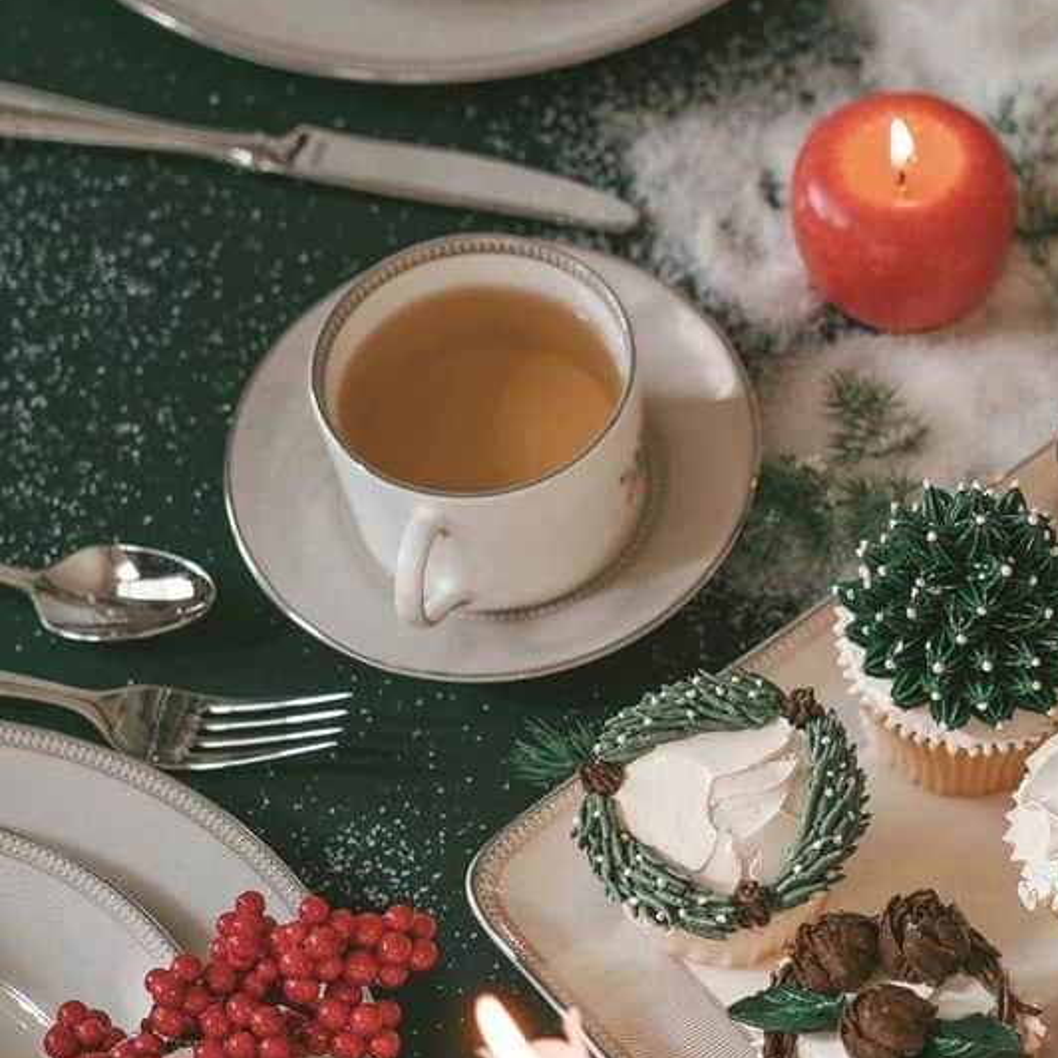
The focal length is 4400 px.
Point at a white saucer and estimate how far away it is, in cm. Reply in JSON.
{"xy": [504, 643], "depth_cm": 122.4}
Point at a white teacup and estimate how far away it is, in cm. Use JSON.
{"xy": [488, 520], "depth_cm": 118.6}
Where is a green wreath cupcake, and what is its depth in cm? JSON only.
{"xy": [967, 637], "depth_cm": 113.5}
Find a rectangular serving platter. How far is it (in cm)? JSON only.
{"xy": [975, 866], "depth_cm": 118.3}
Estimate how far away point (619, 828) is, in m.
1.147
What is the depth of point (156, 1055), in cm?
113.9
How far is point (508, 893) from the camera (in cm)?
118.1
